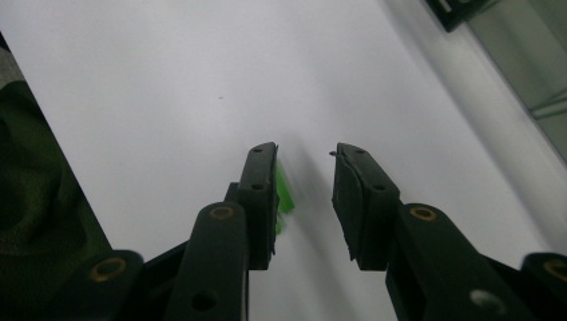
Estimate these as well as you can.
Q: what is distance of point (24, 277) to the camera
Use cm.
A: Approximately 18.5 cm
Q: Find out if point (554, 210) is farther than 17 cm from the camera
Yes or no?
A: No
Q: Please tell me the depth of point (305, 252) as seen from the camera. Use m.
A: Approximately 0.123 m
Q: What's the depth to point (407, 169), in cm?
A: Approximately 12.2 cm
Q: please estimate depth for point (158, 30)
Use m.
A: Approximately 0.135 m
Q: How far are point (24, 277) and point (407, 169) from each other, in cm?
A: Approximately 23.7 cm
